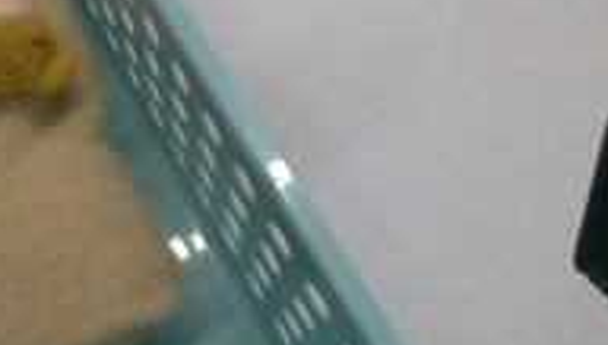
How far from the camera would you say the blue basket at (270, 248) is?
Estimated at 15.9 cm.

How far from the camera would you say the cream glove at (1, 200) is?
Estimated at 16.6 cm.

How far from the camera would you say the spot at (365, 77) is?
Estimated at 24.6 cm.

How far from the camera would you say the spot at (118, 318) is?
Estimated at 16.6 cm.

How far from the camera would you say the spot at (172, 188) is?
Estimated at 21.8 cm.

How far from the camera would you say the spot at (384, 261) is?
Estimated at 22.3 cm.

